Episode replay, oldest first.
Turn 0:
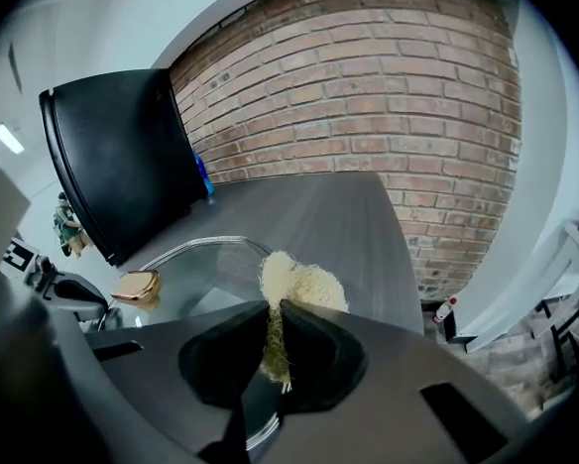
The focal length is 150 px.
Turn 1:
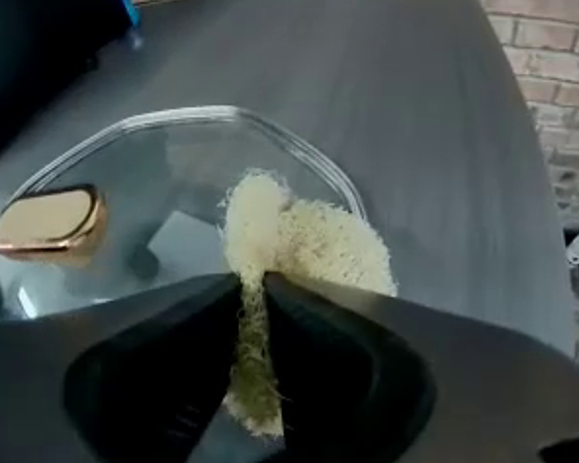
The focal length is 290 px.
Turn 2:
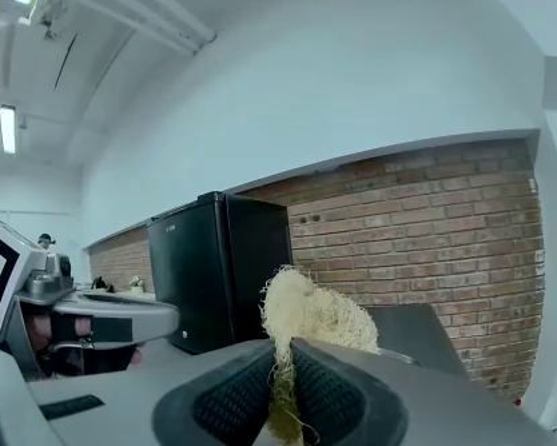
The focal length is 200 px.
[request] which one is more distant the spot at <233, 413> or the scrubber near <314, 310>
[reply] Of the spot at <233, 413> and the scrubber near <314, 310>, the more remote from the camera is the scrubber near <314, 310>.
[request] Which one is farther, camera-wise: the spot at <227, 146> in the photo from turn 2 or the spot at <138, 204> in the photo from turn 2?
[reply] Of the spot at <227, 146> in the photo from turn 2 and the spot at <138, 204> in the photo from turn 2, the more remote from the camera is the spot at <138, 204> in the photo from turn 2.
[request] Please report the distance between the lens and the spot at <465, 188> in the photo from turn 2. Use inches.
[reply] The z-distance from the camera to the spot at <465, 188> in the photo from turn 2 is 26.1 inches.
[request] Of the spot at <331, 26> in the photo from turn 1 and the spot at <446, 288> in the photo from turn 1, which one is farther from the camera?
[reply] As for the spot at <446, 288> in the photo from turn 1 and the spot at <331, 26> in the photo from turn 1, the farther away is the spot at <331, 26> in the photo from turn 1.
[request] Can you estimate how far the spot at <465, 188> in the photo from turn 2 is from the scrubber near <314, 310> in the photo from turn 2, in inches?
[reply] Measured point to point, the scrubber near <314, 310> in the photo from turn 2 and the spot at <465, 188> in the photo from turn 2 are 38.3 inches apart.
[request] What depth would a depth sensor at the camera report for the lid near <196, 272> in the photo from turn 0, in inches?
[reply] By my estimate, the lid near <196, 272> in the photo from turn 0 is 7.8 inches from the camera.
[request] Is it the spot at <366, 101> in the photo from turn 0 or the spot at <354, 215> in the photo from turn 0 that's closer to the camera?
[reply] Between the spot at <366, 101> in the photo from turn 0 and the spot at <354, 215> in the photo from turn 0, the lens is nearest to the spot at <354, 215> in the photo from turn 0.
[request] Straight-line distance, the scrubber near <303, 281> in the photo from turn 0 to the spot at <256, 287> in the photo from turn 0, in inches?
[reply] The 3D distance between the scrubber near <303, 281> in the photo from turn 0 and the spot at <256, 287> in the photo from turn 0 comes to 3.1 inches.
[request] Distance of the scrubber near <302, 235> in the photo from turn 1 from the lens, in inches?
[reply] Looking through the camera, the scrubber near <302, 235> in the photo from turn 1 is about 4.8 inches away.
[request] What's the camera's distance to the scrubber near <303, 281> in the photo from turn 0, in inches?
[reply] The camera is separated from the scrubber near <303, 281> in the photo from turn 0 by 4.4 inches.
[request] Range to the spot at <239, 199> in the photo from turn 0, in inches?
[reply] From where the picture was taken, the spot at <239, 199> in the photo from turn 0 is about 17.0 inches away.
